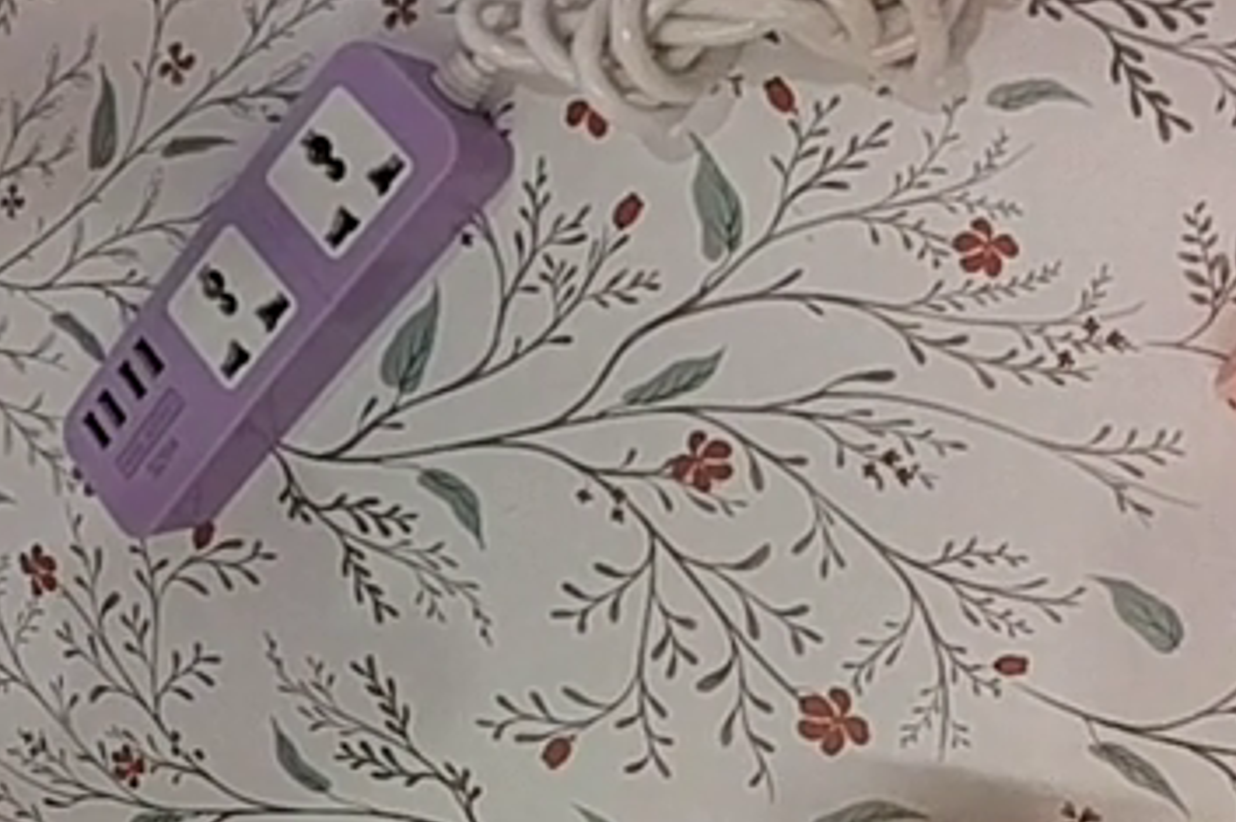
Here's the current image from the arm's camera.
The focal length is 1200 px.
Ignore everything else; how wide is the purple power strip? Roughly 5.5 centimetres
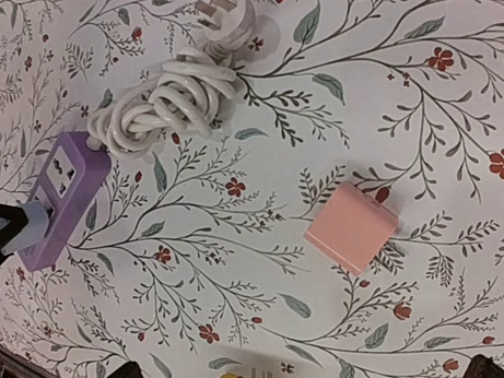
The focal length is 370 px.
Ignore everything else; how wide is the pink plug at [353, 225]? Roughly 4.1 centimetres
